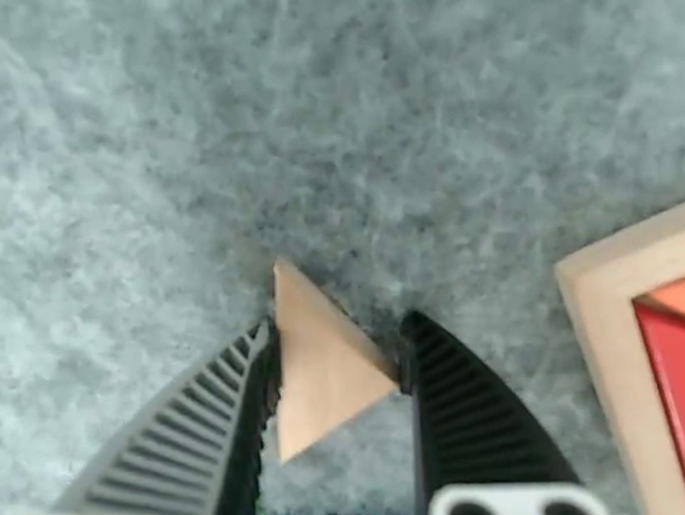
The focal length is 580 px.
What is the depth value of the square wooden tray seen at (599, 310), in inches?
4
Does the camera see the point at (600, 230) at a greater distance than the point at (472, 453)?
Yes.
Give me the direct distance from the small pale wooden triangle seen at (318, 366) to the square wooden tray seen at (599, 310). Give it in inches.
2
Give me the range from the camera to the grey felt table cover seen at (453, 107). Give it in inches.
4
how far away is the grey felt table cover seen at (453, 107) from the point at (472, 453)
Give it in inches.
2
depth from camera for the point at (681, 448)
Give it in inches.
5
